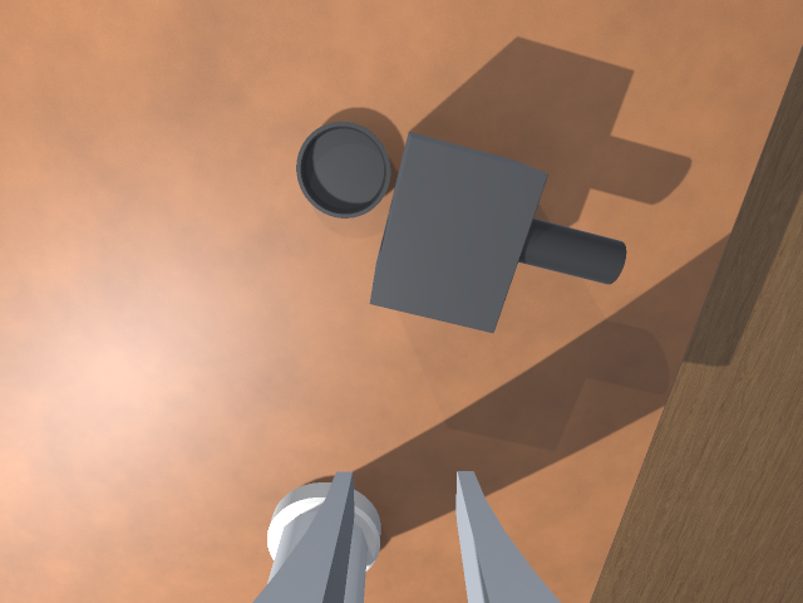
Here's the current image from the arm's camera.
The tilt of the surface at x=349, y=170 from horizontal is 0°.
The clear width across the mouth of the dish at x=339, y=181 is 5.3 cm.
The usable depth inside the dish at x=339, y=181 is 1.0 cm.
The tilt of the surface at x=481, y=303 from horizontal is 0°.
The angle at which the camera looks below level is 70°.
